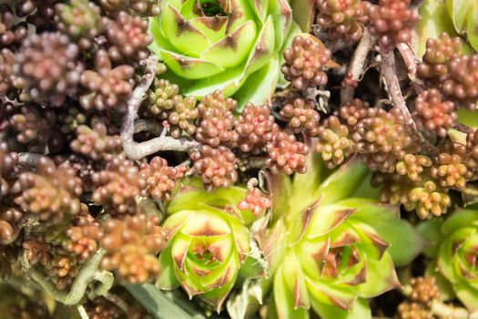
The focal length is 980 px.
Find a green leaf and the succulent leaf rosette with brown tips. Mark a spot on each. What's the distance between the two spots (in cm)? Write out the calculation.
Green leaf: at (389, 229), depth ≈ 33.4 cm
Succulent leaf rosette with brown tips: at (207, 241), depth ≈ 31.6 cm
Gap in the image plane ≈ 6.1 cm
Depth gap = 33.4 − 31.6 = 1.8 cm
Straight-line distance = √(gap in the image plane² + depth gap²) = √(6.1² + 1.8²) = 6.4 cm
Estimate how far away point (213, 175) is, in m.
0.303
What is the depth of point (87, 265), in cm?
31.1
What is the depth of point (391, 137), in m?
0.302
